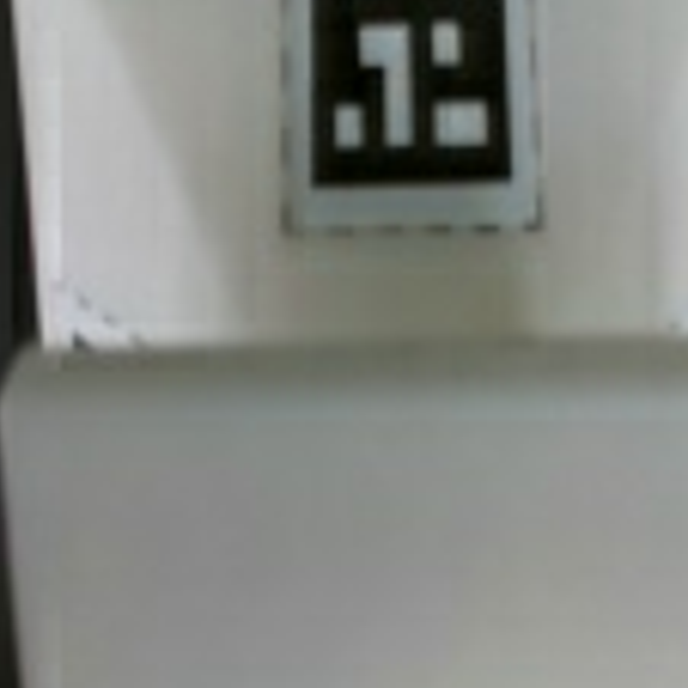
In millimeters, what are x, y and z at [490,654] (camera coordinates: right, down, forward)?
(10, 12, 64)

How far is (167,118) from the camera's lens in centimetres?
8.9

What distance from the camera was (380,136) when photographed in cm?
8.8

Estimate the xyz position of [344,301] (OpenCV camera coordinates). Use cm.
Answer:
(0.0, -0.2, 8.8)

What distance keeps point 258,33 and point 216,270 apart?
0.013 meters

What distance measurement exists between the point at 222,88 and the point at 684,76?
0.140 ft

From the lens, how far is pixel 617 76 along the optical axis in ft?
0.289

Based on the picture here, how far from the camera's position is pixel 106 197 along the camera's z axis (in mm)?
90

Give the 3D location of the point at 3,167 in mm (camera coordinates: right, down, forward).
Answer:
(-42, -12, 119)

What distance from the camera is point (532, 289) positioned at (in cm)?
8.8

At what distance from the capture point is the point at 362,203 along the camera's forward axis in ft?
0.288

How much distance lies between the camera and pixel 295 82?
88 millimetres

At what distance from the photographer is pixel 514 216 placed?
0.088m

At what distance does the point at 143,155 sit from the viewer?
0.090m
